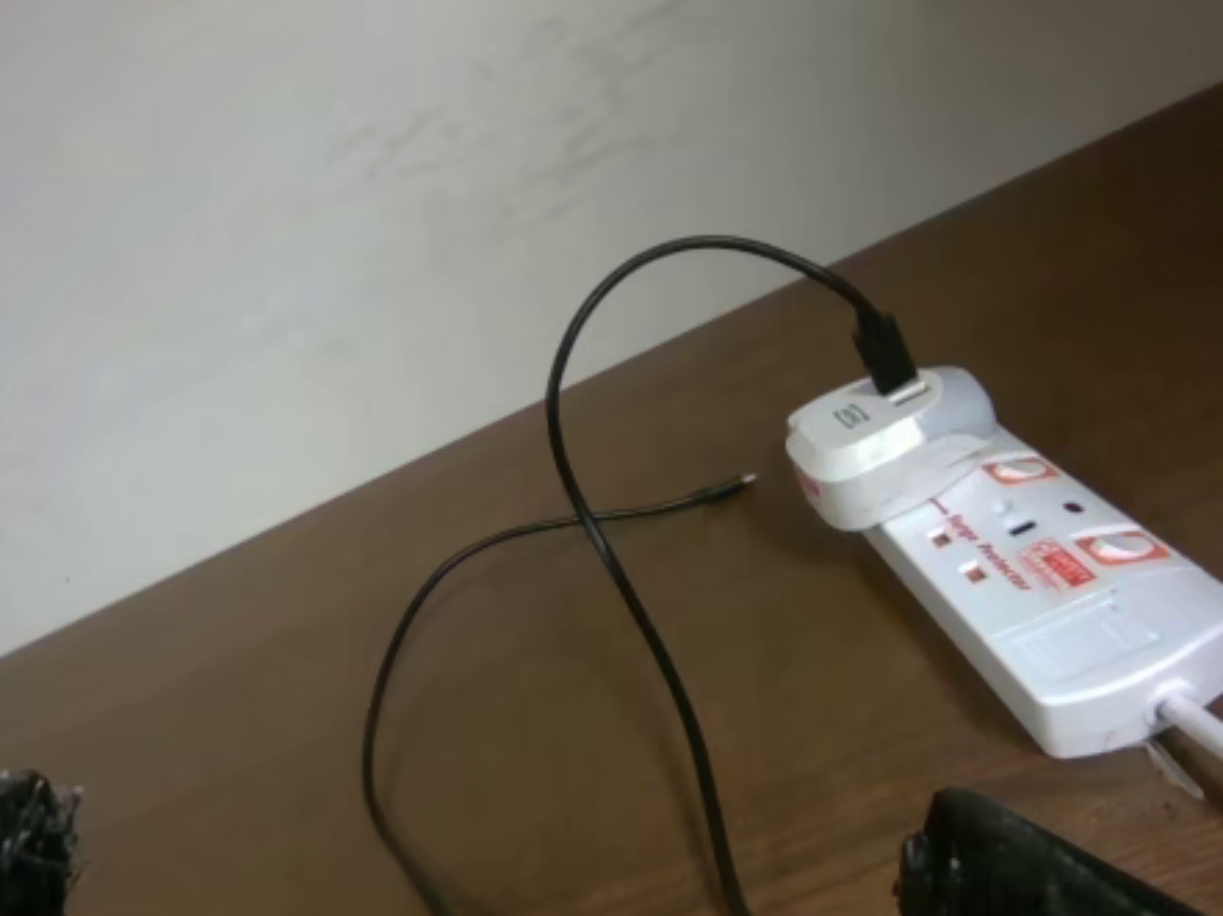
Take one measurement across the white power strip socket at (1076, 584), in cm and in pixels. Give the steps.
Real size: about 7.0 cm
Edge pixels: (976, 669), (1144, 528)
Apparent size = sqrt((1144 - 976)^2 + (669 - 528)^2) = 219 px
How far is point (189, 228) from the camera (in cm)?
55.6
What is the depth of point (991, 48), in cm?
54.6
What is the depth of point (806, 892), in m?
0.256
